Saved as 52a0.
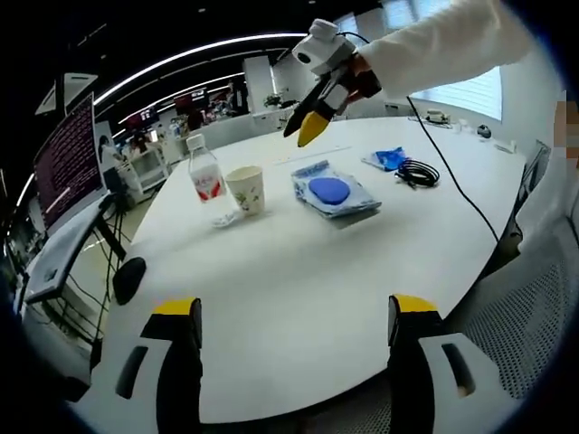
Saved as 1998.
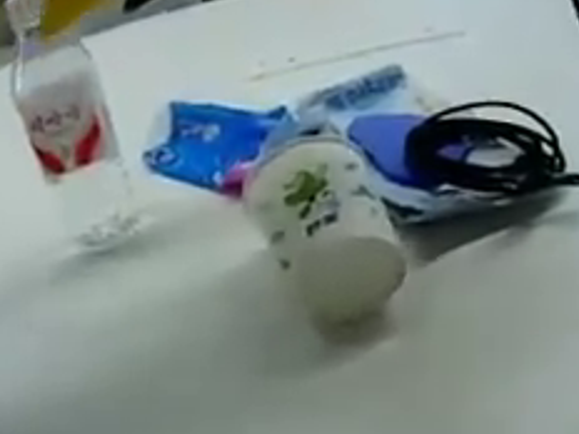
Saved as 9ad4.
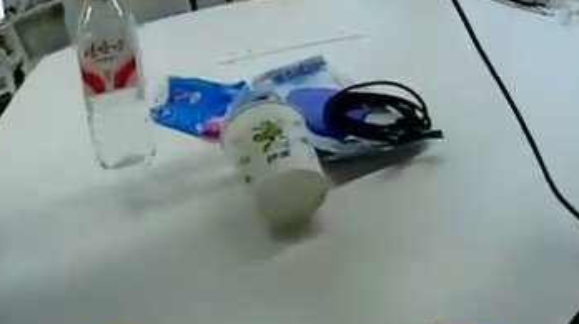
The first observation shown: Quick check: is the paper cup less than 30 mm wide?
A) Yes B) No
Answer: B
